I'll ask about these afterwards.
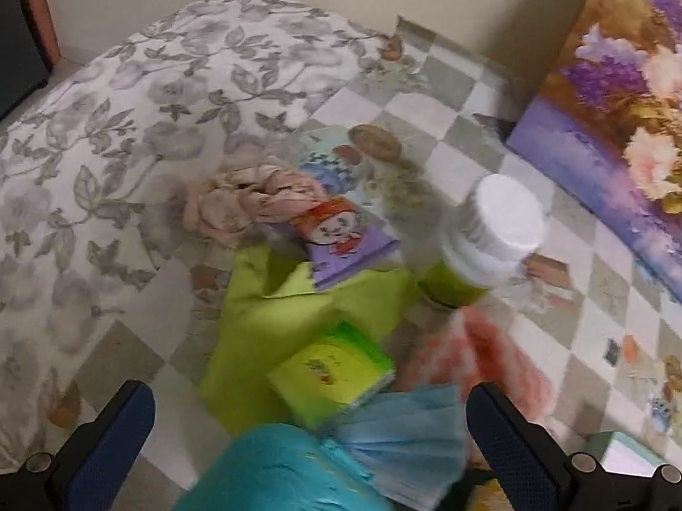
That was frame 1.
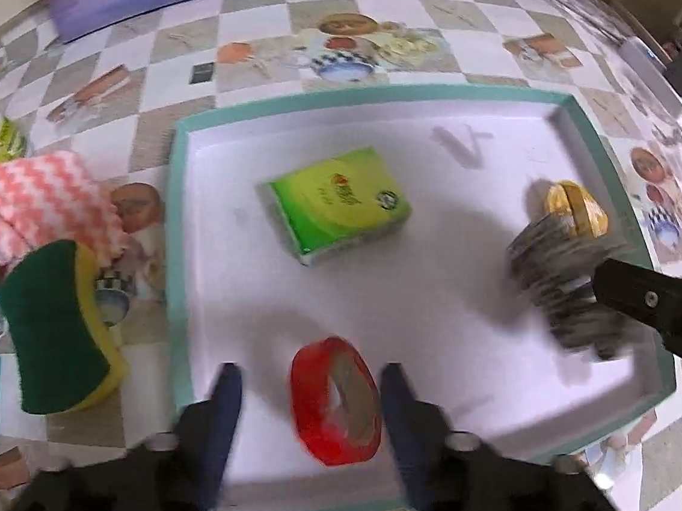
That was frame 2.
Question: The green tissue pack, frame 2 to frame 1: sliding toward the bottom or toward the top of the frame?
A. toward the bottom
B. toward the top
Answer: A

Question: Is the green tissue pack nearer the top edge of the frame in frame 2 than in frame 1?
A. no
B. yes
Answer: B

